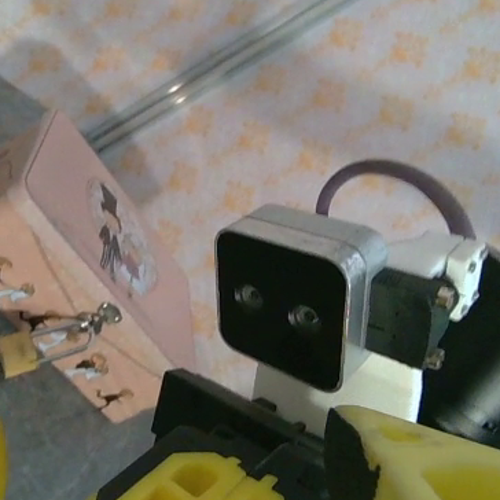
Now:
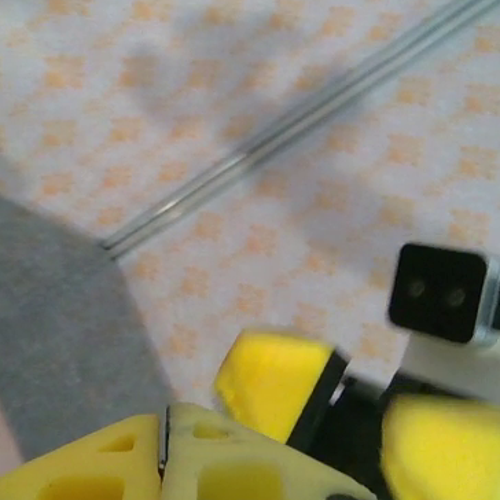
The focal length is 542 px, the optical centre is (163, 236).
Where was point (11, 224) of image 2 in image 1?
out of view
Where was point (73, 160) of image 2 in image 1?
[63, 33]
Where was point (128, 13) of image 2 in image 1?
out of view
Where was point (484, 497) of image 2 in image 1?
moved
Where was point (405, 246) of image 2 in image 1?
moved
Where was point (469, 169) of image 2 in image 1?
[473, 72]
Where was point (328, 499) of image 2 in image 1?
on the gripper
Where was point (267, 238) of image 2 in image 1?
[260, 135]
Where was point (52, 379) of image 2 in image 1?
hidden
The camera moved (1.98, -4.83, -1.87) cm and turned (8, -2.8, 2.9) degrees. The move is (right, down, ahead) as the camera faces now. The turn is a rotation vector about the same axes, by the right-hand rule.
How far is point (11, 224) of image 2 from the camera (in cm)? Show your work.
Same point in image 1: out of view, so can't triangulate
Depth by eye: about 65.3 cm
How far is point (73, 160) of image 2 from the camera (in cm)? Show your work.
Same point in image 1: (63, 33)
Lens distortion: small
With the camera's turn undone = (63, 33) rotated by (-8, 2.8, -2.9) degrees = (86, 121)
Parallax in y = 121 - 160 = -39 px
Pixels from centre = 121 - 236 = -115 px
Depth = (focal length * move down - pixels from centre * move ahead) / parallax = (542 * (-4.83) - (-115) * (-1.87)) / (-39) = (-2617.86 - 215.05) / (-39) = -2832.91 / (-39) = 72.6 cm
